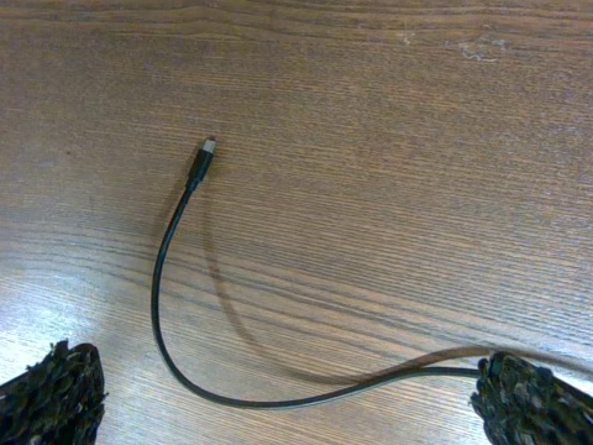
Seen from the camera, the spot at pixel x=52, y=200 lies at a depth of 283 millimeters.
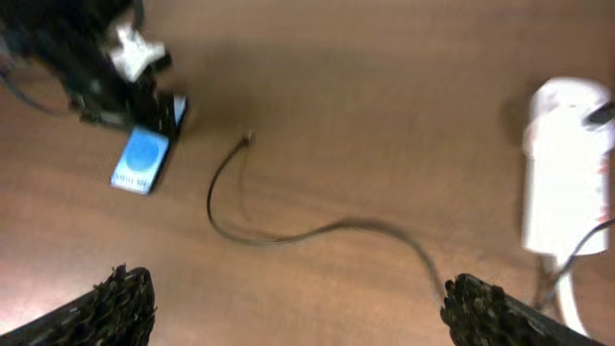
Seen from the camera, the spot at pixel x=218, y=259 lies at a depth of 402 millimeters.
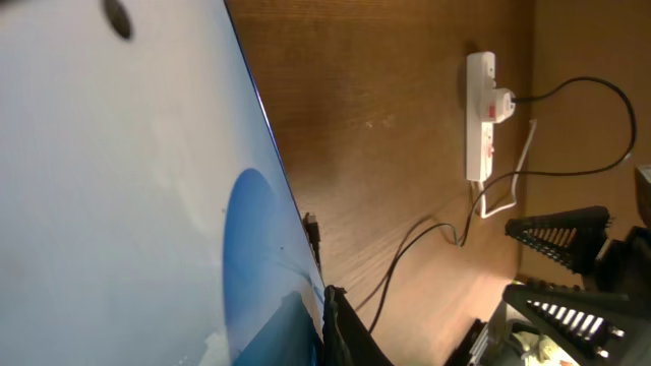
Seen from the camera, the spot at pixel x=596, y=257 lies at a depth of 302 millimeters.
